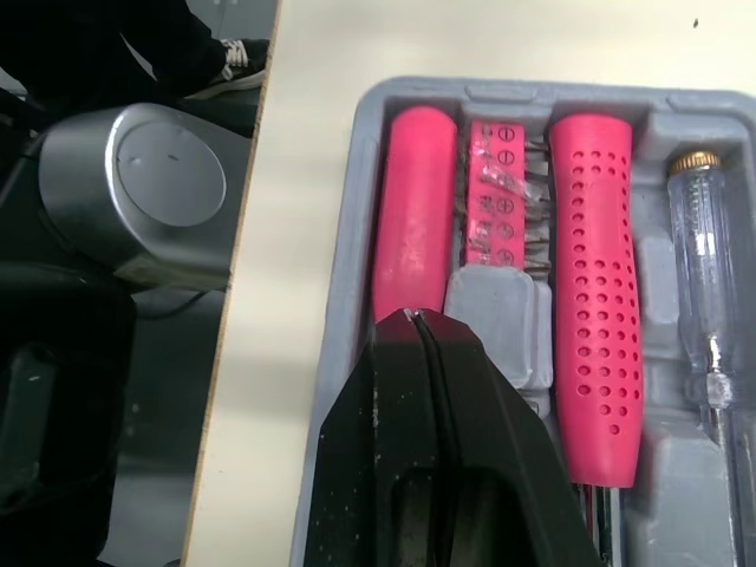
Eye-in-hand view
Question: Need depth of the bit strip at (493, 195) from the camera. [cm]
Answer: The camera sees the bit strip at (493, 195) at a depth of 12.5 centimeters.

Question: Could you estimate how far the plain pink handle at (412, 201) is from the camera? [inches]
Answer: The plain pink handle at (412, 201) lies at roughly 4.8 inches from the camera.

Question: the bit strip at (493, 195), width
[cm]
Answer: The breadth of the bit strip at (493, 195) is about 1.6 centimeters.

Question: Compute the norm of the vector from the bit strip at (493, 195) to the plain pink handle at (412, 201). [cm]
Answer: The direct distance between the bit strip at (493, 195) and the plain pink handle at (412, 201) works out to 2.2 centimeters.

